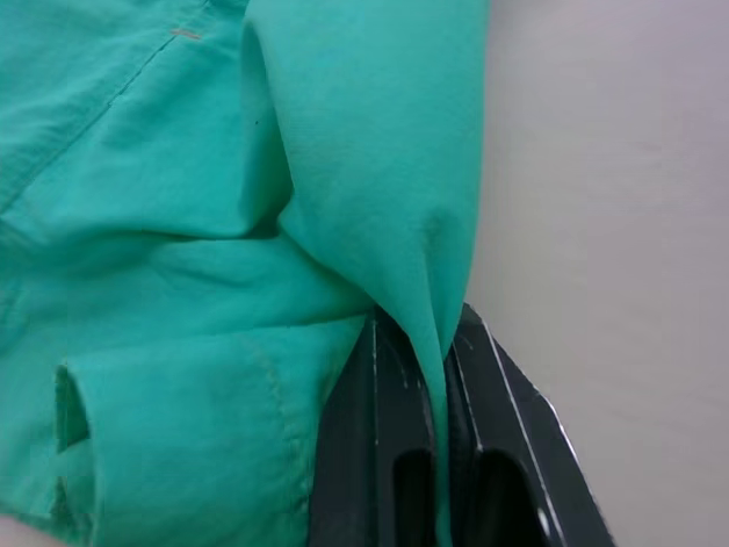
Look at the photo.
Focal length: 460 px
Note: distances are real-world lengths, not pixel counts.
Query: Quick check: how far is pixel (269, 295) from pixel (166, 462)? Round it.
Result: roughly 4 cm
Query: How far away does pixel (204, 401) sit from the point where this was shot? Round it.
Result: 7 cm from the camera.
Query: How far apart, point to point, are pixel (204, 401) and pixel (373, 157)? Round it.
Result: My estimate is 5 cm.
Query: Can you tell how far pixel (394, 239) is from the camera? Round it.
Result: Estimated at 7 cm.
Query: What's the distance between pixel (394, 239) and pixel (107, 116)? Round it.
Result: approx 9 cm
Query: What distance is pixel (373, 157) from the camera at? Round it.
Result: 7 cm.
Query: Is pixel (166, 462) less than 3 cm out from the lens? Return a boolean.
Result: False
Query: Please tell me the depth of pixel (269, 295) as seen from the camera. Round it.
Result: Close to 9 cm.
